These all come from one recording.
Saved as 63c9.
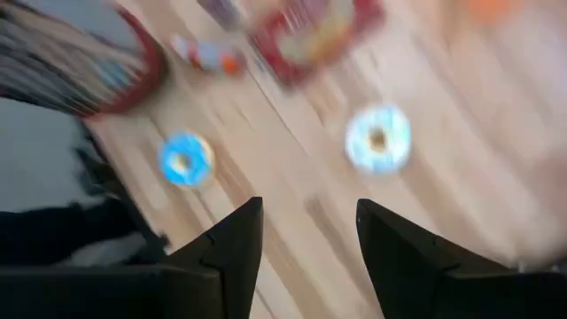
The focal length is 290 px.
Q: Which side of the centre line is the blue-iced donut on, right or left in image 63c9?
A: right
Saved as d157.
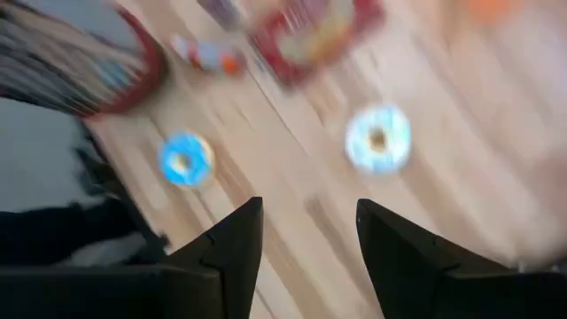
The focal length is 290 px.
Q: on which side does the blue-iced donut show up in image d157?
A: right
